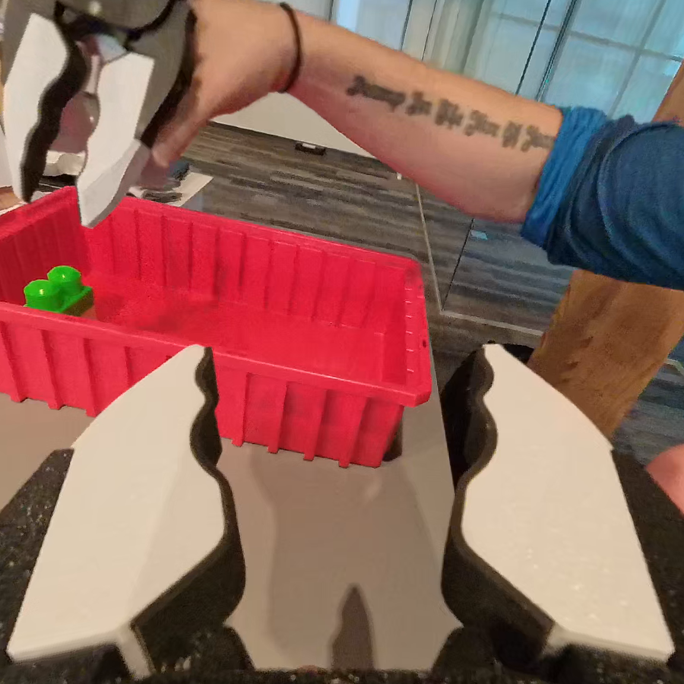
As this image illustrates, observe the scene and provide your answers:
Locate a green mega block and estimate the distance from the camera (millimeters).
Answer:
(60, 291), 433 millimeters

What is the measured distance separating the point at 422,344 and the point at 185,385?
33.9 centimetres

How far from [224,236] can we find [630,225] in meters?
0.422

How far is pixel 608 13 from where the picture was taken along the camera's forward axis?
4373 millimetres

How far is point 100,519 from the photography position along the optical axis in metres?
0.073

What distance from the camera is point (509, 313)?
2.704m

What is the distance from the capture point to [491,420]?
0.095 metres

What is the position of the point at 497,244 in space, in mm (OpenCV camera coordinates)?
(1200, -718, 3722)

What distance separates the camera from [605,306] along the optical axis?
877 mm

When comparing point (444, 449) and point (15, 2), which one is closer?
point (15, 2)

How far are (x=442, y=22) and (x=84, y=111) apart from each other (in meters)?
4.964

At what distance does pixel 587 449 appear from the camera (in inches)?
3.41

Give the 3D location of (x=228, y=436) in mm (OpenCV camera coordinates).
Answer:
(-99, 86, 419)

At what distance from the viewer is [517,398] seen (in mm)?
101

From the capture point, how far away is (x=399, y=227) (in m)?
3.602

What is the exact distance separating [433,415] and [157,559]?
18.09 inches

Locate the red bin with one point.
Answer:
(322, 385)
